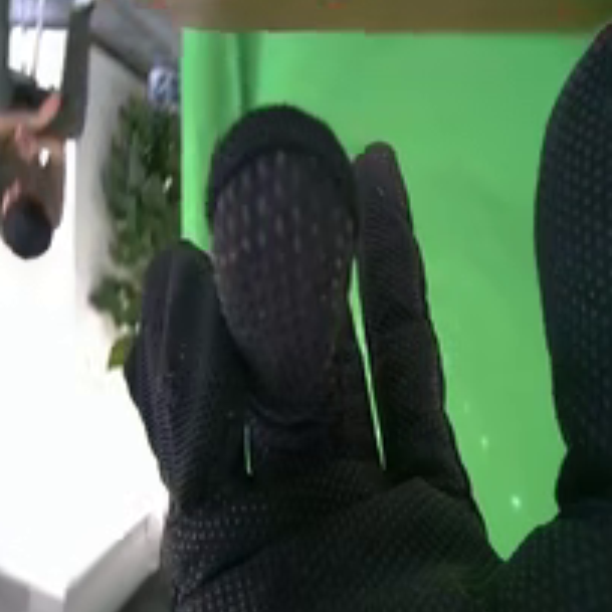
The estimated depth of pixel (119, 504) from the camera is 3.04 m.
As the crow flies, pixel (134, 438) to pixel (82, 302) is 0.80 m.
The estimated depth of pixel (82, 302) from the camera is 2.69 m.
